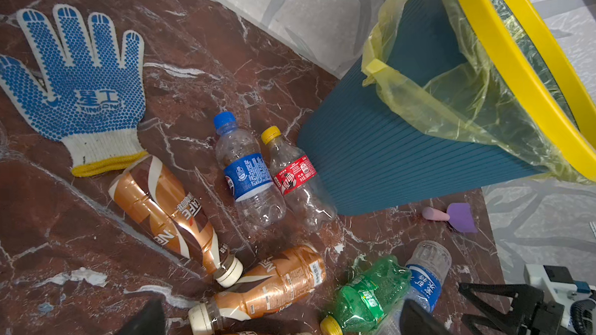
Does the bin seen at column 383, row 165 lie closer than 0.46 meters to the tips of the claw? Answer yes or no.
Yes
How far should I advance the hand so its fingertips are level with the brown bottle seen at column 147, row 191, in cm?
15 centimeters
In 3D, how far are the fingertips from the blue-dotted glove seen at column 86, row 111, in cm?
33 centimeters
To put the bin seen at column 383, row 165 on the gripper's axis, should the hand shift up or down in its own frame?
Down
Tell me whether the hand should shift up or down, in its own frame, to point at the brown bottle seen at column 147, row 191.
Down
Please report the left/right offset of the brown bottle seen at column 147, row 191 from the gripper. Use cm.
Left: 13 centimeters
